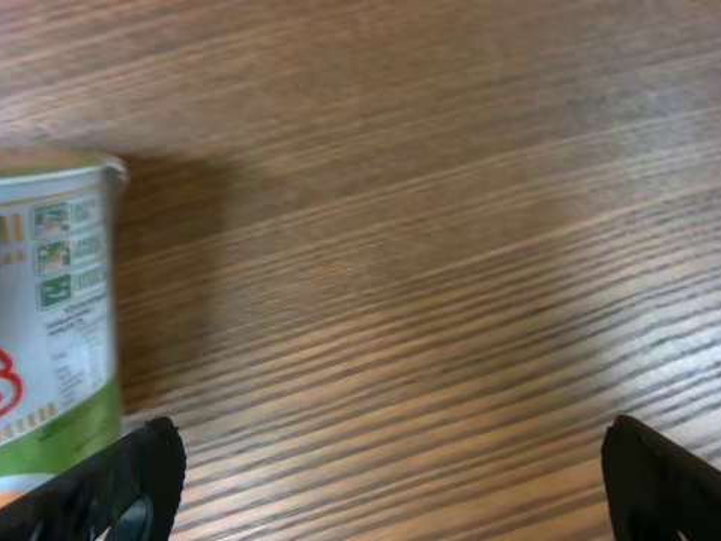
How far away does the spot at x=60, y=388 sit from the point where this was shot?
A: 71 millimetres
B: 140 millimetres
B: 140 millimetres
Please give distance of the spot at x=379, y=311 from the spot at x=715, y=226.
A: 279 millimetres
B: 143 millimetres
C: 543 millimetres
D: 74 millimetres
B: 143 millimetres
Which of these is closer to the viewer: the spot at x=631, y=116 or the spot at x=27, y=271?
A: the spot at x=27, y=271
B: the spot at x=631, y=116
A: the spot at x=27, y=271
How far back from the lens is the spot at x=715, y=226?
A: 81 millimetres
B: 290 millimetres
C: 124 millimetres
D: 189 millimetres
D: 189 millimetres
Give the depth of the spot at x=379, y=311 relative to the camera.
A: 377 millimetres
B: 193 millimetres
B: 193 millimetres
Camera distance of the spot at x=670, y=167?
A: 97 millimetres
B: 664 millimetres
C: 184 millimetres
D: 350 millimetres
C: 184 millimetres
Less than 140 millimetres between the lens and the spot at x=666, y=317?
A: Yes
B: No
B: No
